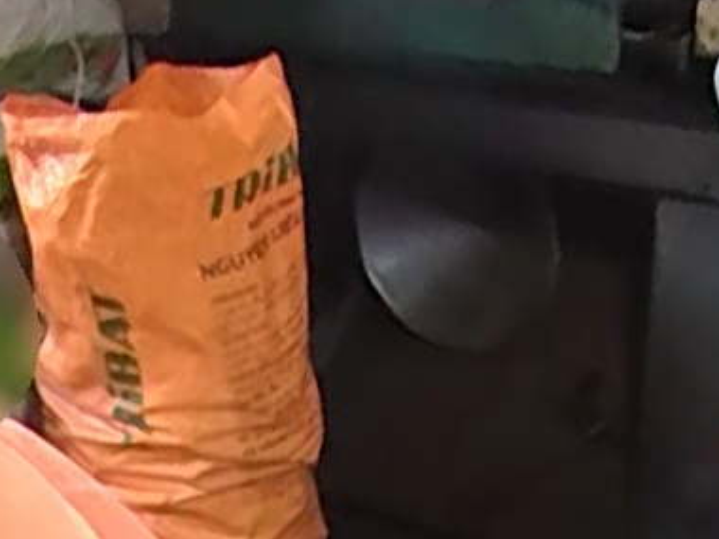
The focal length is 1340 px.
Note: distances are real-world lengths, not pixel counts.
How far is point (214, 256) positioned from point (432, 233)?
0.69m

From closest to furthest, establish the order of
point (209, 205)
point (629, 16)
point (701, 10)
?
point (209, 205) < point (701, 10) < point (629, 16)

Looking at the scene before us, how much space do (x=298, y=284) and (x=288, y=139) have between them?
19.1 cm

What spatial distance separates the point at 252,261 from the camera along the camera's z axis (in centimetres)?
153.2

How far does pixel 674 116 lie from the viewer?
1.82m

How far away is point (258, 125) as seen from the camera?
153.0 cm

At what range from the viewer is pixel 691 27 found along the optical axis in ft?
5.63

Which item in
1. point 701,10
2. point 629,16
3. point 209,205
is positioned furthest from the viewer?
point 629,16

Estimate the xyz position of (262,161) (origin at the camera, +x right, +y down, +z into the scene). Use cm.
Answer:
(-11.0, -12.2, 152.2)

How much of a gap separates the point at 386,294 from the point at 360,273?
3.01 inches

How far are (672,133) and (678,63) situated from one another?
0.405 feet

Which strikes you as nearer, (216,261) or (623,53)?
(216,261)

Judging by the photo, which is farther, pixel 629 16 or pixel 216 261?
pixel 629 16

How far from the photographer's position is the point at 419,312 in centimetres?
222.1

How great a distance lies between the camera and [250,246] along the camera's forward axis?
1.54m

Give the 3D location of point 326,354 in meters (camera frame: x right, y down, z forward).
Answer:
(-0.059, 0.151, 2.377)

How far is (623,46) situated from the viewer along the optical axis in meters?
1.92

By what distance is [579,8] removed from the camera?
1.66 metres

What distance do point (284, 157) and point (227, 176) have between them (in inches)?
2.72

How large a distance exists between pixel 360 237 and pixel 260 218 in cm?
79.6

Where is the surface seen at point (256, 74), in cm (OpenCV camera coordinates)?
(-11.9, -22.5, 156.0)

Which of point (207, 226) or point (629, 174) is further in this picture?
point (629, 174)

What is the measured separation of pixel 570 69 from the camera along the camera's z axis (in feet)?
5.61
